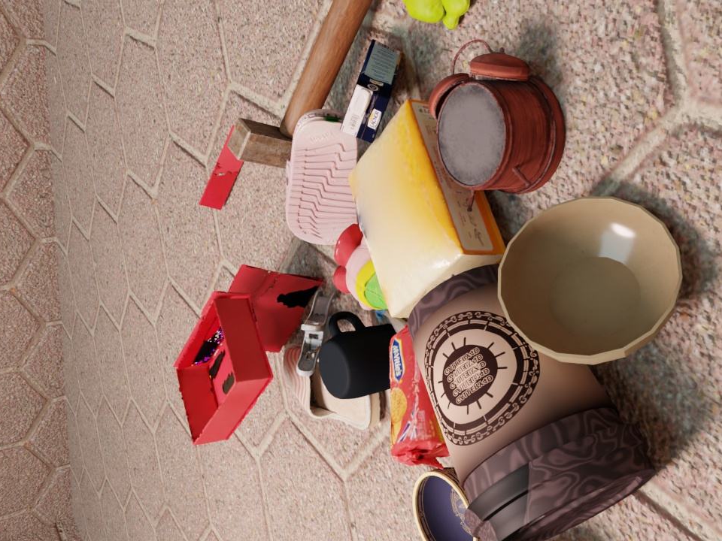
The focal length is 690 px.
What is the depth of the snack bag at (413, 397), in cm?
78.7
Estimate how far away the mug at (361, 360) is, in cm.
90.0
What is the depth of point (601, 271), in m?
0.566
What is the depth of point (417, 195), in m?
0.719
